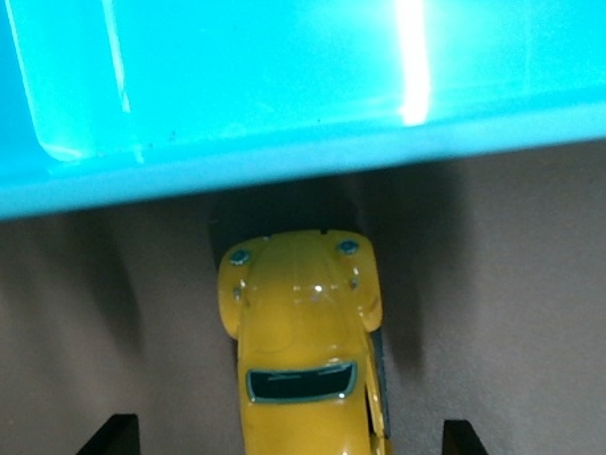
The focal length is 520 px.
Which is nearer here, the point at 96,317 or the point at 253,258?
the point at 253,258

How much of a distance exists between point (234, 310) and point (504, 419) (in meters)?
0.10

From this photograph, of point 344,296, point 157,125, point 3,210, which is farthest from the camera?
point 157,125

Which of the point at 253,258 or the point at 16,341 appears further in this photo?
the point at 16,341

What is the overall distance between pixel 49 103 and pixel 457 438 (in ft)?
0.51

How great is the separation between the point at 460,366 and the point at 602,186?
71mm

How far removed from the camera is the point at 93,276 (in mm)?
171

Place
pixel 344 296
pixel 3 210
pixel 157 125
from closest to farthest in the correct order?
pixel 3 210
pixel 344 296
pixel 157 125

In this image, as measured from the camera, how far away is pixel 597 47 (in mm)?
152

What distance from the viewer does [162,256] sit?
16.8cm

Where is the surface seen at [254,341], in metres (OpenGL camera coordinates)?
(-0.013, -0.032, -0.143)

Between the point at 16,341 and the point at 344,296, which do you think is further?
the point at 16,341

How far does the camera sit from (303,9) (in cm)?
15.8

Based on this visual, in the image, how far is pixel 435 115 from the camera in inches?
6.23

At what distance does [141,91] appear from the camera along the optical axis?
0.17 meters

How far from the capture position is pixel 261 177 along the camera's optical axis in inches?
5.41

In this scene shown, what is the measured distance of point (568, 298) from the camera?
0.16 m

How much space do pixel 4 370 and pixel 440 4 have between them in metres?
0.18

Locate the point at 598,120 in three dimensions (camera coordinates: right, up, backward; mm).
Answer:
(76, 27, -130)

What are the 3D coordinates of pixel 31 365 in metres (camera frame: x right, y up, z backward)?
(-0.093, -0.047, -0.176)

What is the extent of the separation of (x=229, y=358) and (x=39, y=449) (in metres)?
0.08

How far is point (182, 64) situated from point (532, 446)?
0.17 meters

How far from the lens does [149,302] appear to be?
17.1 centimetres
